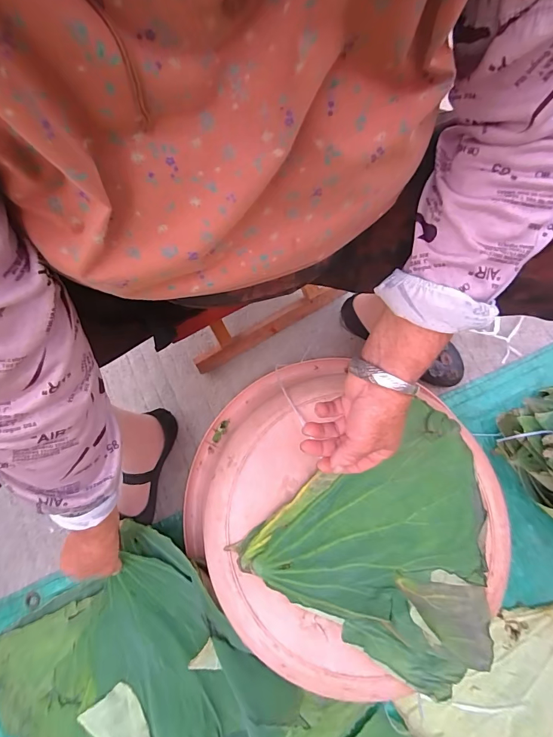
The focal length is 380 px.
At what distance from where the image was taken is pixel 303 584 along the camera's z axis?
0.398 m

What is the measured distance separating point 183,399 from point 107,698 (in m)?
0.436

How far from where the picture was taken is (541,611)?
0.564 m

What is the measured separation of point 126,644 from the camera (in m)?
0.530

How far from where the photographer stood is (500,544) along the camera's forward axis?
43.5 centimetres

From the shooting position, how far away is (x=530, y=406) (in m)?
0.573

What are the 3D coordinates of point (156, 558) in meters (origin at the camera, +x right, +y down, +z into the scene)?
(-0.171, 0.270, 0.536)

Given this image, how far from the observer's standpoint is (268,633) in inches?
16.16

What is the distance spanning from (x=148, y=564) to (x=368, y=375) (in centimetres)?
43.3

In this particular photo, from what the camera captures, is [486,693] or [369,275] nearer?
[369,275]

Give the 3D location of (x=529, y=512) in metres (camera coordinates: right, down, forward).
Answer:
(0.410, 0.233, 0.610)

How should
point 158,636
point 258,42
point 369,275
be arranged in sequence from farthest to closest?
point 158,636, point 369,275, point 258,42

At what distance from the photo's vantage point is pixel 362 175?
9.16 inches

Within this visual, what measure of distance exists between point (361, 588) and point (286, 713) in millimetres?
169

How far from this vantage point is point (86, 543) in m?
0.425

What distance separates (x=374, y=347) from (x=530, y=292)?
5.58 inches

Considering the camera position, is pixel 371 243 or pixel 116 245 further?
pixel 371 243

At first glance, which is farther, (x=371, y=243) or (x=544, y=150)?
(x=371, y=243)

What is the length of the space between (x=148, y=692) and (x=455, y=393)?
0.652 meters

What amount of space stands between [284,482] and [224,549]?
10.0 cm

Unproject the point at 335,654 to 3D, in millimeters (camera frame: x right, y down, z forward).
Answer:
(64, 310, 408)

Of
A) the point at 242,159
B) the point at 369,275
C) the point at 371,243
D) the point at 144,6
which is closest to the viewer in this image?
the point at 144,6

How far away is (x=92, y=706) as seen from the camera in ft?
1.735
